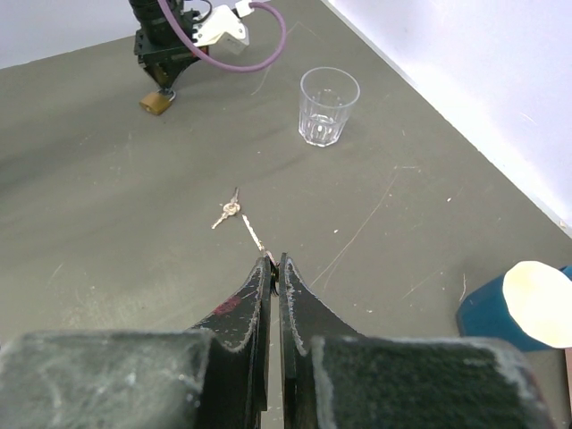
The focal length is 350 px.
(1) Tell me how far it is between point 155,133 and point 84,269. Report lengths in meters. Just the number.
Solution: 0.225
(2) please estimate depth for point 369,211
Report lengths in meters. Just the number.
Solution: 0.498
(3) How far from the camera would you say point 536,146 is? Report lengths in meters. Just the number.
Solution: 0.529
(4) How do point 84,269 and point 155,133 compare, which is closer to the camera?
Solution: point 84,269
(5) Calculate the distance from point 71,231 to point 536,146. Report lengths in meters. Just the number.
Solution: 0.674
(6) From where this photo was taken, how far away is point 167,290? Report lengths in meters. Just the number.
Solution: 0.417
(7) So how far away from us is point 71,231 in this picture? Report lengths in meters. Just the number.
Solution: 0.442
